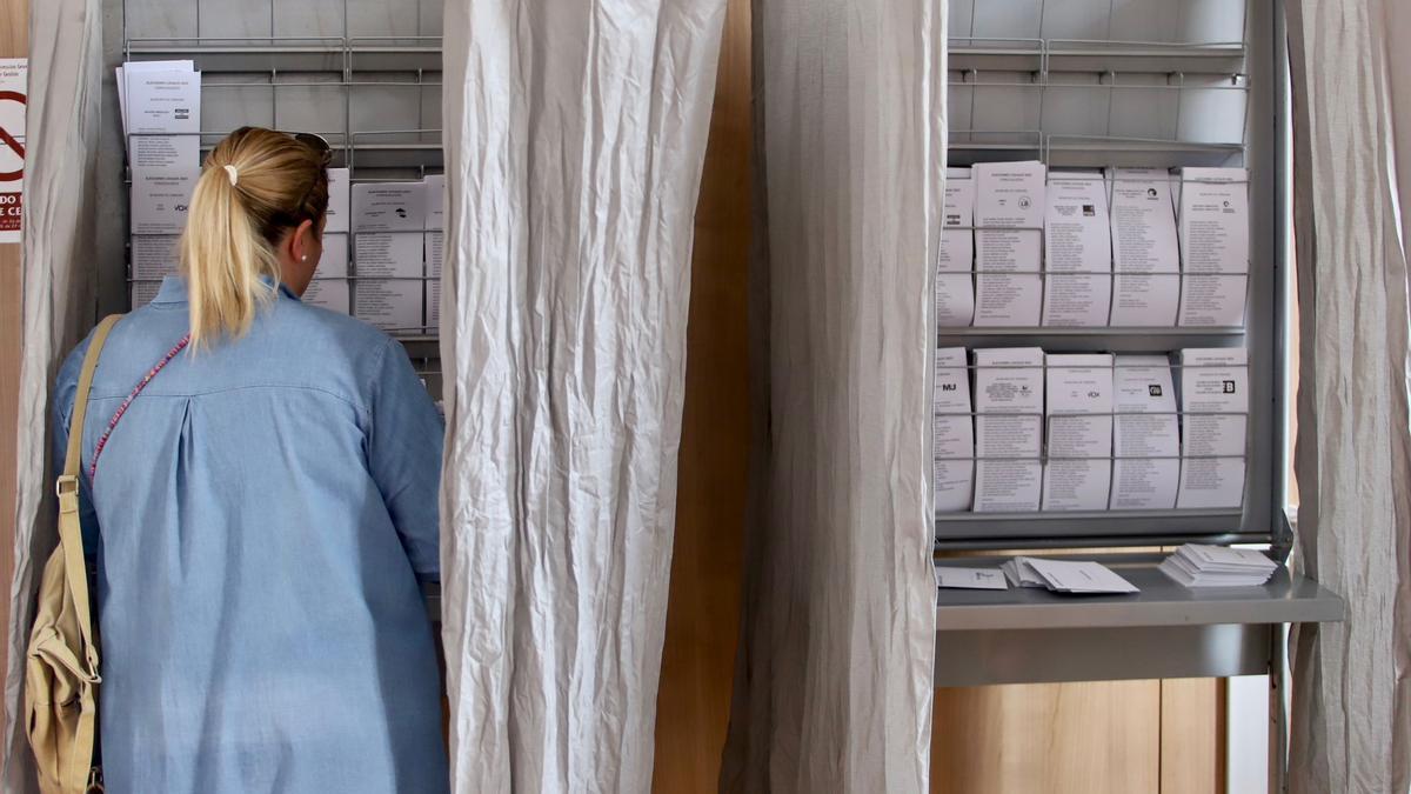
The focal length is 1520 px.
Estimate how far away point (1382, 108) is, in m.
2.13
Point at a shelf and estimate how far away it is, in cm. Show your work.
Location: (1117, 629)
Opposite edges: (937, 640), (1343, 615)
Size in the image = √((1343 - 937)² + (640 - 615)²) = 407 px
Physical size ≈ 61.5 cm
Depth = focal length · physical size / size in the image = 1520 · 61.5 / 407 = 229.7 cm
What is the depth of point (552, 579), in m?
1.88
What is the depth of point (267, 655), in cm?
193.2
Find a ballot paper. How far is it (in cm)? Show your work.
Location: (1009, 245)
Opposite edges: (1007, 324), (1009, 162)
Size in the image = √((1009 - 1007)² + (324 - 162)²) = 162 px
Physical size ≈ 25.6 cm
Depth = focal length · physical size / size in the image = 1520 · 25.6 / 162 = 240.2 cm
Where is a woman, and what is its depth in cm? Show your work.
Location: (259, 513)
Opposite edges: (241, 128), (281, 789)
Size in the image = √((281 - 241)² + (789 - 128)²) = 662 px
Physical size ≈ 84.6 cm
Depth = focal length · physical size / size in the image = 1520 · 84.6 / 662 = 194.2 cm
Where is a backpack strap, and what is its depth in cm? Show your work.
Location: (72, 498)
Opposite edges: (86, 673), (106, 317)
Size in the image = √((106 - 86)² + (673 - 317)²) = 357 px
Physical size ≈ 46.7 cm
Depth = focal length · physical size / size in the image = 1520 · 46.7 / 357 = 198.8 cm
